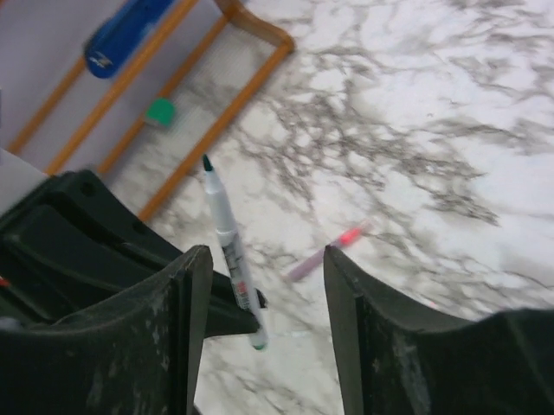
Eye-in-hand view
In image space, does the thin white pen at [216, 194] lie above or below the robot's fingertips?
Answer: Above
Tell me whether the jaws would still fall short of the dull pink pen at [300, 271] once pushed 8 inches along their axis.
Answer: Nope
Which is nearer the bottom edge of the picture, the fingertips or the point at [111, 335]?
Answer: The point at [111, 335]
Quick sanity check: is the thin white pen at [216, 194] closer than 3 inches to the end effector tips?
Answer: Yep
